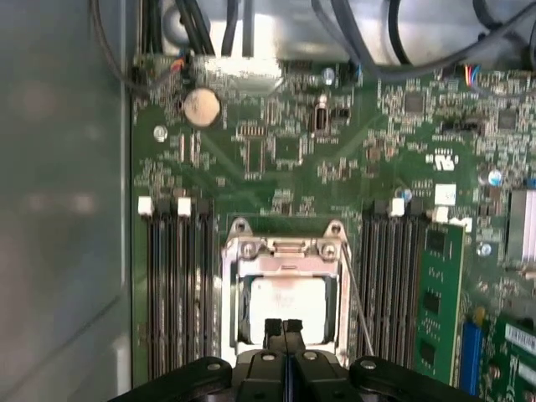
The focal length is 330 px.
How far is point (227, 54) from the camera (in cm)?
19.9
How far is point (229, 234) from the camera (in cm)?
19.2
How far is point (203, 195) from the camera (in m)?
0.19
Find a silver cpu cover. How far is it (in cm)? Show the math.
Position in the image: (286, 278)
Edge pixels: (222, 290), (350, 292)
Span in the image = sqrt((350 - 222)^2 + (292 - 290)^2) = 128 px
Physical span: about 7.6 cm
Depth = focal length * physical span / span in the image = 330 * 7.6 / 128 = 19.6 cm
